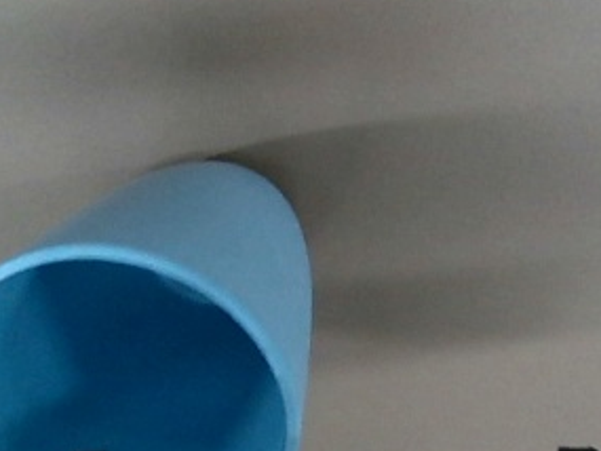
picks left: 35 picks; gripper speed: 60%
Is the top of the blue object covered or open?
Its top is open, with no lid on it.

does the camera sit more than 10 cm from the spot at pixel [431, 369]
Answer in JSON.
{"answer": true}

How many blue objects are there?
One

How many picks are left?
35 picks

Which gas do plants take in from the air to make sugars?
Carbon dioxide

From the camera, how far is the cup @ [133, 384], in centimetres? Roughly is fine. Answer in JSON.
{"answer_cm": 25}

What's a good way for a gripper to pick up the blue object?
Grip it gently by the rim

